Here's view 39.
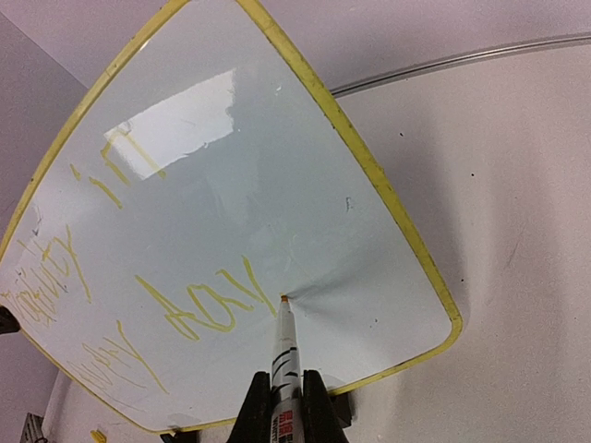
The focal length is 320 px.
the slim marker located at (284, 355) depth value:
10 centimeters
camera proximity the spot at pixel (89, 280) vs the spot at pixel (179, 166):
the spot at pixel (179, 166)
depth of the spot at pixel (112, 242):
14 centimeters
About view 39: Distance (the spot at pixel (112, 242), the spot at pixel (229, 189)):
7 centimeters
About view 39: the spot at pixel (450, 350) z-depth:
17 centimeters
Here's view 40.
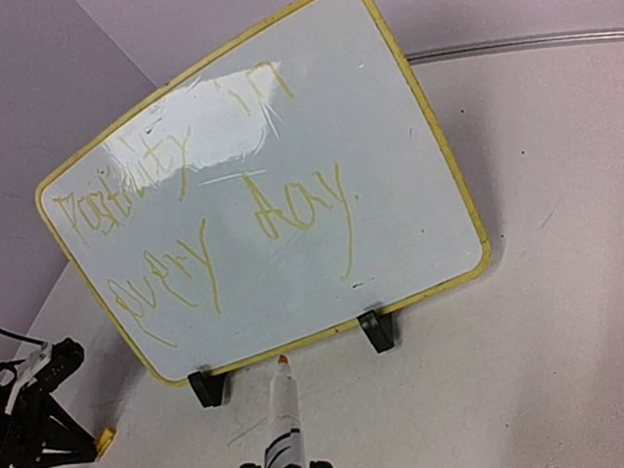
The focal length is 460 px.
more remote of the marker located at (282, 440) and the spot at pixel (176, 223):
the spot at pixel (176, 223)
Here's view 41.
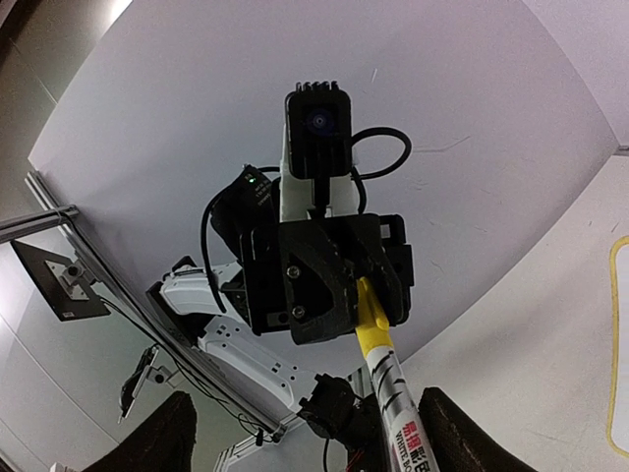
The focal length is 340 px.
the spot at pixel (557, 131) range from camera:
54 centimeters
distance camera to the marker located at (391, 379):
9 centimeters
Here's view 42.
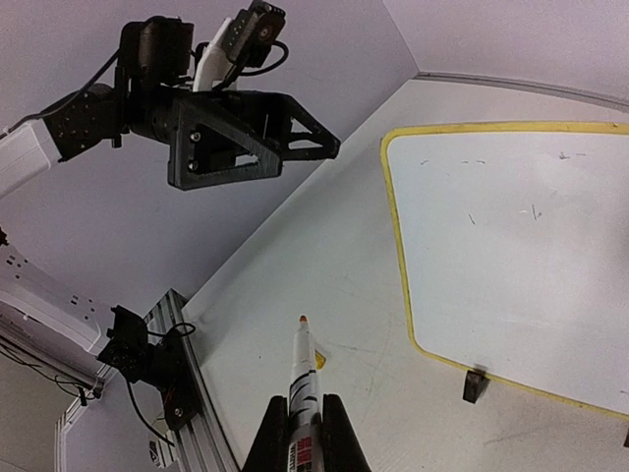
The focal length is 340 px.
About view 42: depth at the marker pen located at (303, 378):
10 centimeters
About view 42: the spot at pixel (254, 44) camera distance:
23 centimeters
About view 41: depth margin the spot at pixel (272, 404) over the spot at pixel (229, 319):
20 centimeters
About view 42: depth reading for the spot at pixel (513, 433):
22 centimeters
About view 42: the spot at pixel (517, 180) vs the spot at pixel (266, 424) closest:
the spot at pixel (266, 424)
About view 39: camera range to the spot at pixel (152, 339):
17 centimeters
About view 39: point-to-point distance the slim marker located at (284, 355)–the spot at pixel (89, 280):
13 centimeters
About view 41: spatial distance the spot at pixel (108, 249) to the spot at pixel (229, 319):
38 centimeters
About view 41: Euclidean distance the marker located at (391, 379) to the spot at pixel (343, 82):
58 centimeters
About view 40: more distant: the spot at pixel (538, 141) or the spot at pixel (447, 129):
the spot at pixel (447, 129)
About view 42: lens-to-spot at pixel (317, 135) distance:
29 centimeters
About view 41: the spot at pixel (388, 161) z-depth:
59 centimeters
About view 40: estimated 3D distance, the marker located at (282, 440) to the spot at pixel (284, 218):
21 centimeters
